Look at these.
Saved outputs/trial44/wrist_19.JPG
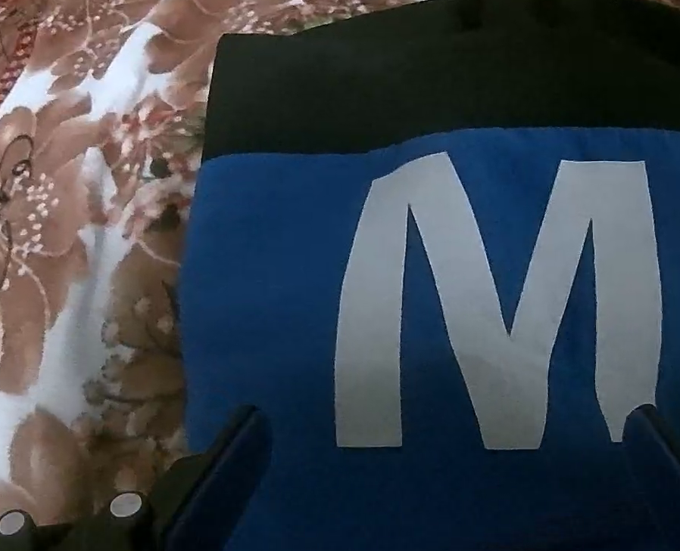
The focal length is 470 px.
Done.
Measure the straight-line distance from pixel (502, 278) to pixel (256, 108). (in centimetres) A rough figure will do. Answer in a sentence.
Between pixel (502, 278) and pixel (256, 108), the distance is 14 centimeters.

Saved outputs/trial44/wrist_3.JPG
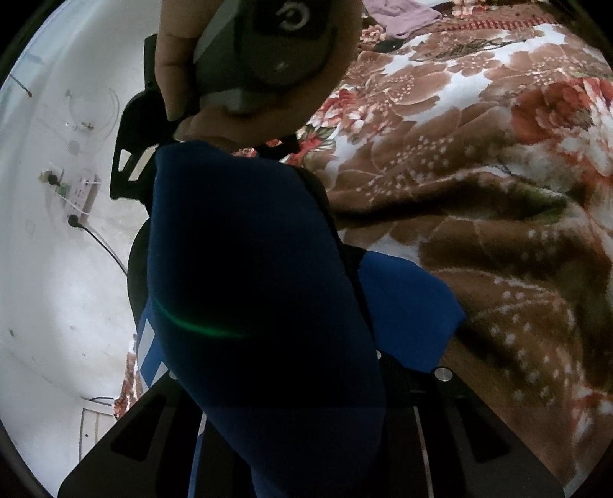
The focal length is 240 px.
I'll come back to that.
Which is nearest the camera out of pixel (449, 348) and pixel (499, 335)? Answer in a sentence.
Looking at pixel (449, 348) and pixel (499, 335), the camera sits closer to pixel (499, 335).

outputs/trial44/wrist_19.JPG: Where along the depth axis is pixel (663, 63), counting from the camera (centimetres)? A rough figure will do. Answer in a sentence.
The scene depth at pixel (663, 63) is 17 centimeters.

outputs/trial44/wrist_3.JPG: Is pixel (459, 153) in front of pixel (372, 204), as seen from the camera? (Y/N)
Y

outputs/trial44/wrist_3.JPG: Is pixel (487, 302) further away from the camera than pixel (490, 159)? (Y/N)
N

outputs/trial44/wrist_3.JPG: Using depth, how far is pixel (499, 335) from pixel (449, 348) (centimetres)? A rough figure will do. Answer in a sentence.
The segment joining pixel (499, 335) and pixel (449, 348) has a length of 3 centimeters.

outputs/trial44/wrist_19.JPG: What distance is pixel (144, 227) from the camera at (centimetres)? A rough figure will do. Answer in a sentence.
Pixel (144, 227) lies at roughly 21 centimeters from the camera.

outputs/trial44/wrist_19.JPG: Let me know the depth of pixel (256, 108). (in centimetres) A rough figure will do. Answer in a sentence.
In camera coordinates, pixel (256, 108) has a depth of 21 centimeters.

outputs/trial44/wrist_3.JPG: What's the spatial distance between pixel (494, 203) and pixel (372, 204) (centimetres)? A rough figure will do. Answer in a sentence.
The distance of pixel (494, 203) from pixel (372, 204) is about 10 centimeters.

